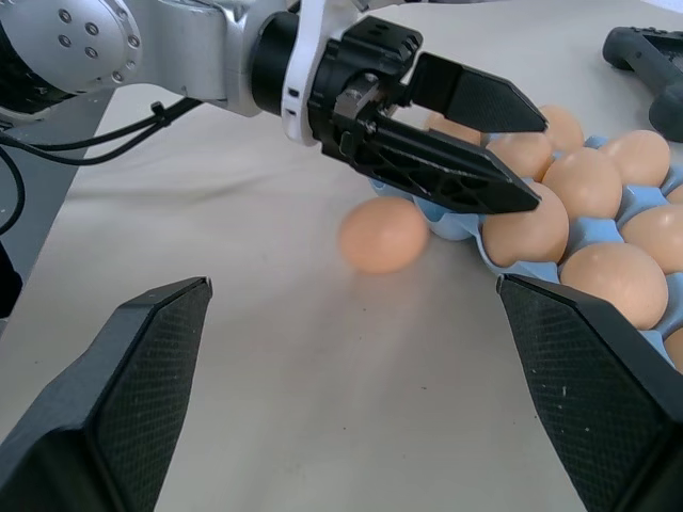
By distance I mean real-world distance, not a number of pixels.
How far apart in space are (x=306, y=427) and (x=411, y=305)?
0.08 metres

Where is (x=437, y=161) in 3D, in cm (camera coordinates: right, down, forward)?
(4.0, -3.8, 16.8)

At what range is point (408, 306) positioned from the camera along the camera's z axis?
21.6 centimetres

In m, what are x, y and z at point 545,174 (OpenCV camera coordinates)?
(0.111, -0.044, 0.221)

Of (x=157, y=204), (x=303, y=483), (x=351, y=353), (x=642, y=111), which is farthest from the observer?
(x=642, y=111)

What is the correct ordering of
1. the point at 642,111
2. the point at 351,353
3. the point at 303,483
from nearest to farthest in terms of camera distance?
the point at 303,483
the point at 351,353
the point at 642,111

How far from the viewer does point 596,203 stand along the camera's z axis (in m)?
0.20

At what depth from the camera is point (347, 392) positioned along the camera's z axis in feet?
0.60

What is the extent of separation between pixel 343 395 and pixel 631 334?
132 mm

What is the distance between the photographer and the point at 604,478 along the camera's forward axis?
2.54 inches

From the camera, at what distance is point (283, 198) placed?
10.91 inches

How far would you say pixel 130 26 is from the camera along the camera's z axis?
0.18 meters

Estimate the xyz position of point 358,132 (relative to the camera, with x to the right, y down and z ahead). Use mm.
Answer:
(9, -50, 167)

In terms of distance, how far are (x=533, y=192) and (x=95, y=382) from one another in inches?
6.82

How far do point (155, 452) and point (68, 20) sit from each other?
0.19m

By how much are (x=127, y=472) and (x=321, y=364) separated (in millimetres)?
133

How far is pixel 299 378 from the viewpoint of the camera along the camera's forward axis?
7.34 inches

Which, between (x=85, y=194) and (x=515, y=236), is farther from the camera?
(x=85, y=194)

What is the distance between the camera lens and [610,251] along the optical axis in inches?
6.79

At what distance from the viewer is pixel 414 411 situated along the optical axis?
7.04 inches

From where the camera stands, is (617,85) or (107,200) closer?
(107,200)
